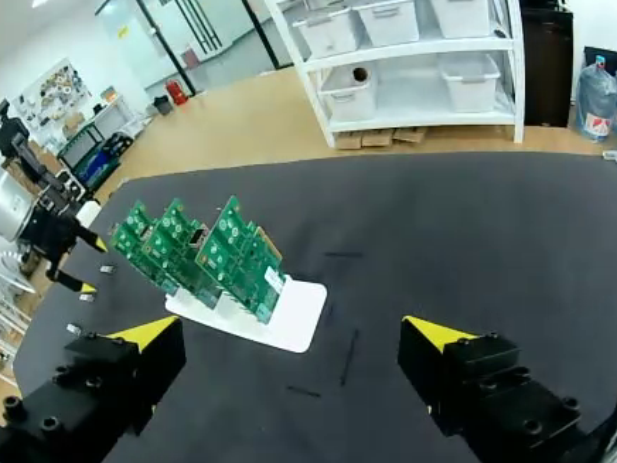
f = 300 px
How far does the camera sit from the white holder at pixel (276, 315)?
about 32.0 centimeters
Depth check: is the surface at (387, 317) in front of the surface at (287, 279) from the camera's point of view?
yes
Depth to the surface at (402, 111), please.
about 149.2 centimeters
